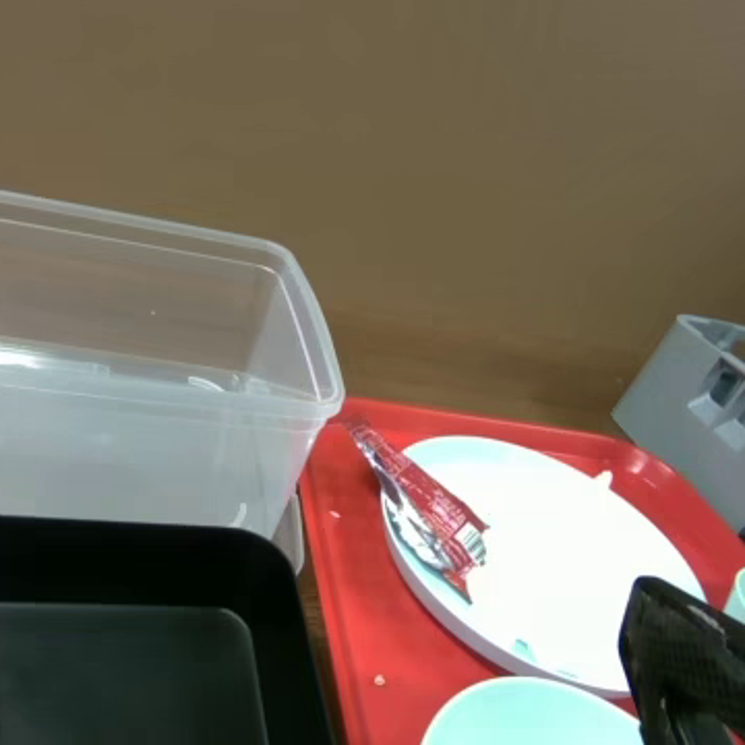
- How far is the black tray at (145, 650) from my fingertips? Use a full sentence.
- The straight-line distance between the gripper tips and the black tray at (145, 650) is 20.8 cm.
